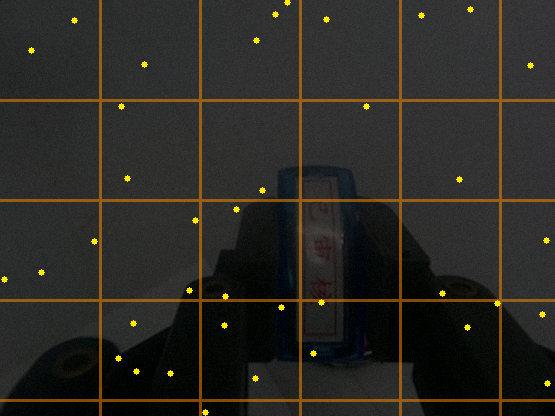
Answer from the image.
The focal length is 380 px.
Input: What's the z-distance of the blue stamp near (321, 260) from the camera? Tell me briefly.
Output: 8.0 cm.
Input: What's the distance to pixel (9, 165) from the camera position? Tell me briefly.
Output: Pixel (9, 165) sits about 25.3 cm away.
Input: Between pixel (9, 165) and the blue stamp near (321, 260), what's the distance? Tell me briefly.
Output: approx 25.9 cm
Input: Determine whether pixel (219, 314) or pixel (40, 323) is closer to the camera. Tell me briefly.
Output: That's pixel (219, 314).
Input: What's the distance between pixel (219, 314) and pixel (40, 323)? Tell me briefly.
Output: 18.4 cm
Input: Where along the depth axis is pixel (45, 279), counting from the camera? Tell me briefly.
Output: 21.1 cm, roughly.
